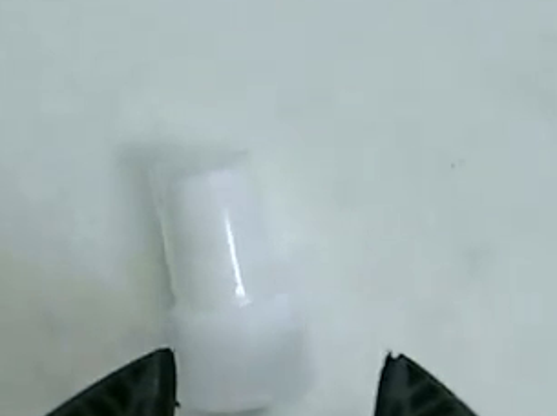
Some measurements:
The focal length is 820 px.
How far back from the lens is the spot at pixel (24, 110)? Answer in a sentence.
The distance from the camera to the spot at pixel (24, 110) is 146 millimetres.
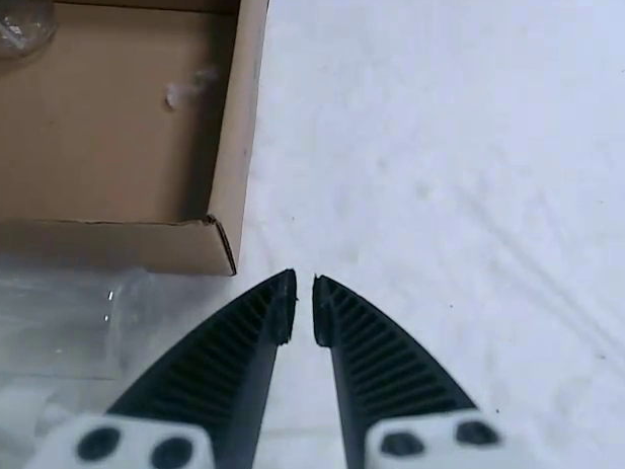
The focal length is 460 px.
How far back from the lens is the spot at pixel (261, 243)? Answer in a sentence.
The distance from the camera to the spot at pixel (261, 243) is 205 millimetres.
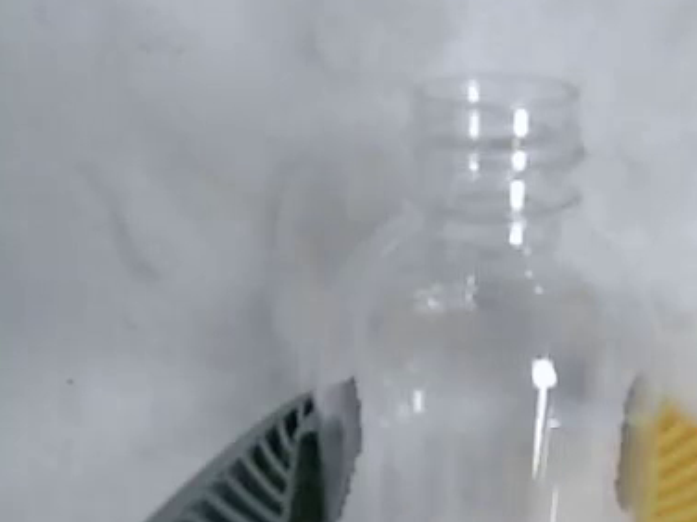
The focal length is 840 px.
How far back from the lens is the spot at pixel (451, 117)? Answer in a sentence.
The distance from the camera to the spot at pixel (451, 117) is 116 millimetres.
